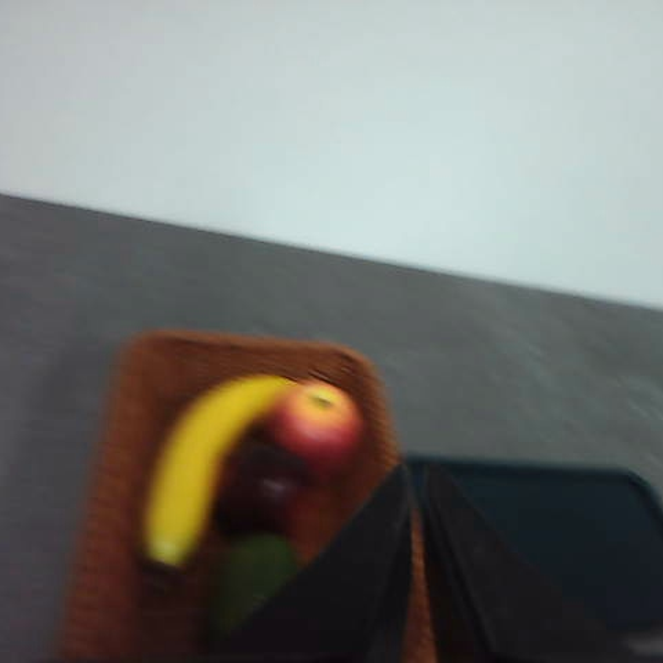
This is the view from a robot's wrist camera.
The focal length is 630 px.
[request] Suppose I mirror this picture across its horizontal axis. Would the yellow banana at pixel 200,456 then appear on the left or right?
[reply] left
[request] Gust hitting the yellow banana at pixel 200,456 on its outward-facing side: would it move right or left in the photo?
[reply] right
